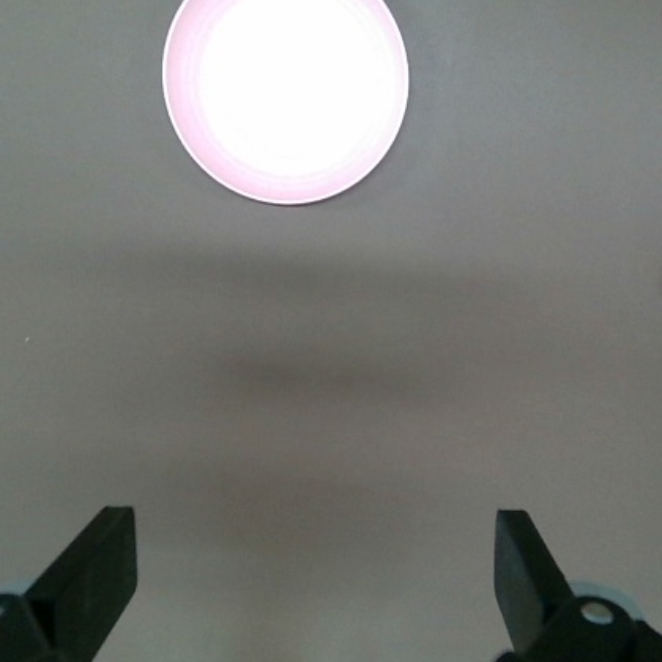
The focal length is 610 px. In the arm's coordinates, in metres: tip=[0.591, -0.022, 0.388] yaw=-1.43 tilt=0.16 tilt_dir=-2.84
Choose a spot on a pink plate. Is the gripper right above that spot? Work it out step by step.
Pink plate: pixel (286, 59)
Spot straight below the gripper: (333, 253)
Gap right in the image: about -0.034 m
Gap up in the image: about 0.165 m
Image right, in the arm's axes = (cos(yaw), sin(yaw)) = (cos(-1.43), sin(-1.43)) = (0.140, -0.990)
Image up, in the arm's axes = (-sin(yaw), cos(yaw)) = (0.990, 0.140)
Move = gap right * image right + gap up * image up = -0.034 * (0.140, -0.990) + 0.165 * (0.990, 0.140) = (0.159, 0.057) m
Target = tip + move = (0.591, -0.022) + (0.159, 0.057) = (0.750, 0.035) m
Length of the move = sqrt(0.159^2 + 0.057^2) = 0.169 m
Lined up (within 0.02 m)? 0.169 >= 0.02, so no
